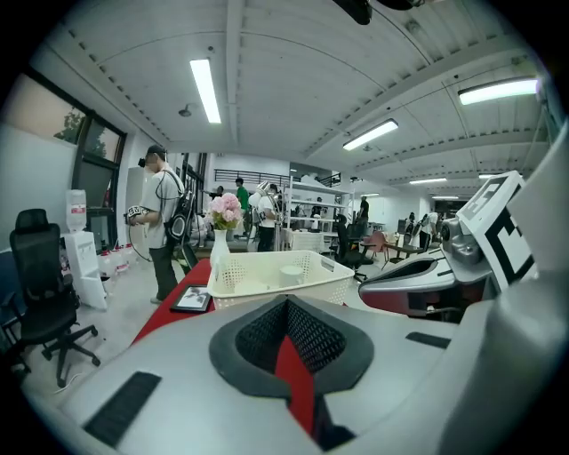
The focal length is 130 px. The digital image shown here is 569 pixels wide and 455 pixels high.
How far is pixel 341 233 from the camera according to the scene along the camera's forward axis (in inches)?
78.87

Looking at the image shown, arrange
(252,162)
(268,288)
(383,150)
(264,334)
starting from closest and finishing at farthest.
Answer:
(264,334), (268,288), (383,150), (252,162)

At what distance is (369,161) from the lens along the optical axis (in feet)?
10.958

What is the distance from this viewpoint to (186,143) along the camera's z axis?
2622mm

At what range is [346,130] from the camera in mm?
2017

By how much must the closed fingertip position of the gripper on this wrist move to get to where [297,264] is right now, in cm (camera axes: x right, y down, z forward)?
(4.4, 8.1, 41.7)

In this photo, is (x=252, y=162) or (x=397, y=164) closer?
(x=397, y=164)

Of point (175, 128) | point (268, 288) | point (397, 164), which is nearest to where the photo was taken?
point (268, 288)

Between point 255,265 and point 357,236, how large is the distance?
105.07 inches

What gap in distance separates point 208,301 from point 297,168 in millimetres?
5281

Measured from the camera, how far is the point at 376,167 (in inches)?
130.18

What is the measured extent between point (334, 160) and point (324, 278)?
418.0 cm

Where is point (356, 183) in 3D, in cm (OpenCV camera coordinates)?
(296.2, -193.9, 495.5)

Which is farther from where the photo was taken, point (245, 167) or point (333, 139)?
point (245, 167)

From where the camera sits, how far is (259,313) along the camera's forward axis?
76 mm

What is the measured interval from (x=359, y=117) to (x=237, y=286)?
8.910ft

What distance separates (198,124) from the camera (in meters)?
2.080

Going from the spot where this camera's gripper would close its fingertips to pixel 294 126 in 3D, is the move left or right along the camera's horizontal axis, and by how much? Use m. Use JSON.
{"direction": "right", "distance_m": 0.198}

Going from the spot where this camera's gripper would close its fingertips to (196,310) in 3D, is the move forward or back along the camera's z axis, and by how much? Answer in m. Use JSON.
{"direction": "forward", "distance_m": 0.195}

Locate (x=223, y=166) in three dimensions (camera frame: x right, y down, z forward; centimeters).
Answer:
(-245.5, -259.7, 486.5)

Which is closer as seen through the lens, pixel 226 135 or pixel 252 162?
pixel 226 135

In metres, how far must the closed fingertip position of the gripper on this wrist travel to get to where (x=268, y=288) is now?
0.242

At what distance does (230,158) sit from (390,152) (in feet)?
17.805

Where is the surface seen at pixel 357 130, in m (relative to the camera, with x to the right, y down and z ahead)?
(1.395, -1.920, 2.022)

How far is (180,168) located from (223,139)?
191.5 centimetres

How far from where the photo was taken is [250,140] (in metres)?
2.875

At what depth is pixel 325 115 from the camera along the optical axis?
1877 mm
